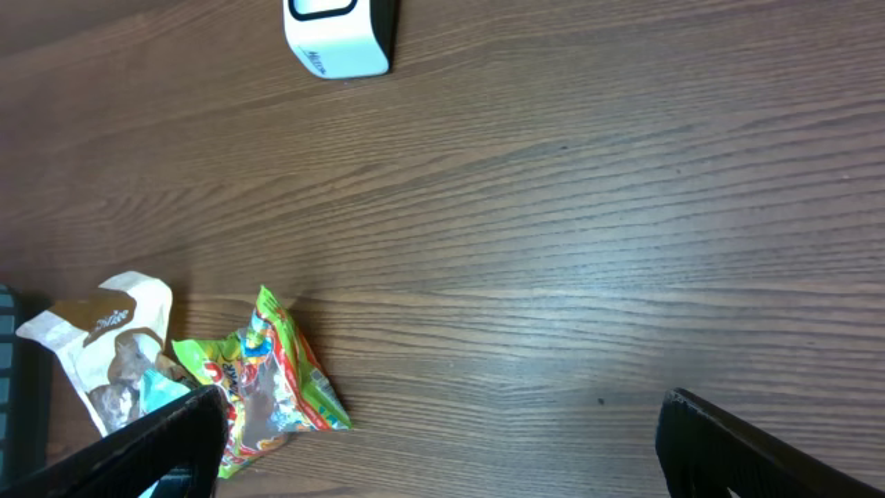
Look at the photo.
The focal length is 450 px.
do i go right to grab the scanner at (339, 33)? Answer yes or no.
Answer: no
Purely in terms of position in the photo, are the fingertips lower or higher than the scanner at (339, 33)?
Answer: In the photo, the fingertips appear lower than the scanner at (339, 33).
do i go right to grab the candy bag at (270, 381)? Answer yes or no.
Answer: no
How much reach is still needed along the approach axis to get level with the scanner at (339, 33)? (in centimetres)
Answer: Approximately 35.7 centimetres.
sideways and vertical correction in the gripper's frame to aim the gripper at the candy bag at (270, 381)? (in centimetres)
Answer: It's 14.0 centimetres left and 18.3 centimetres down.
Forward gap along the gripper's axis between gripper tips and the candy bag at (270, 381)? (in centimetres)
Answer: It's 21.7 centimetres.
